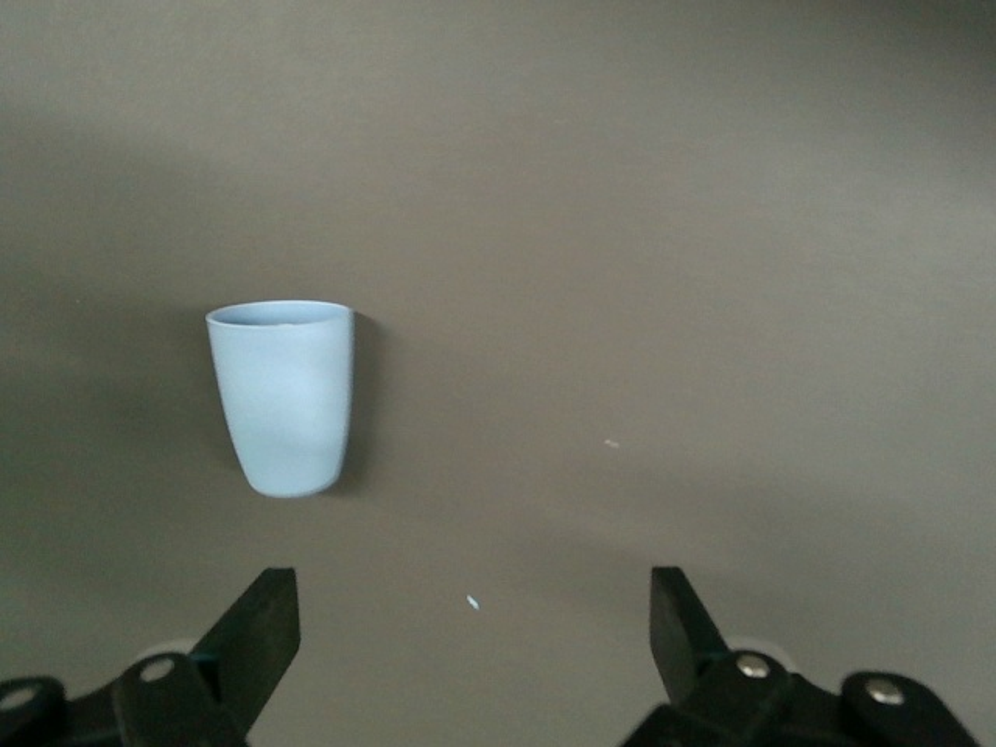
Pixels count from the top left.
1. Would the cup make it through a 4 centimeters-wide passage?
nope
2. the depth at the cup in cm?
approximately 35 centimeters
3. Figure out the length of the cup. Measure in cm.
approximately 12 centimeters
